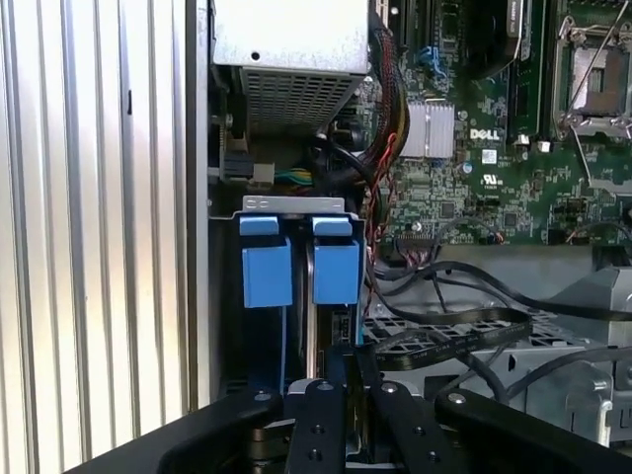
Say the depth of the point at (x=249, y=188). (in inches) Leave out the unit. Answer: 8.6
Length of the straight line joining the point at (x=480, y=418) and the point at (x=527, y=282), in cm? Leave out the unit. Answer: 29.7
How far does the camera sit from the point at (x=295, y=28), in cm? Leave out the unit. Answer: 15.5
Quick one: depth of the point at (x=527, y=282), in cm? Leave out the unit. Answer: 35.4
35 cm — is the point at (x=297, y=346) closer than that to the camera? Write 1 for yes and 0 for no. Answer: 1
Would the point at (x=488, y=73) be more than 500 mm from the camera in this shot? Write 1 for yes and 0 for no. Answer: 0
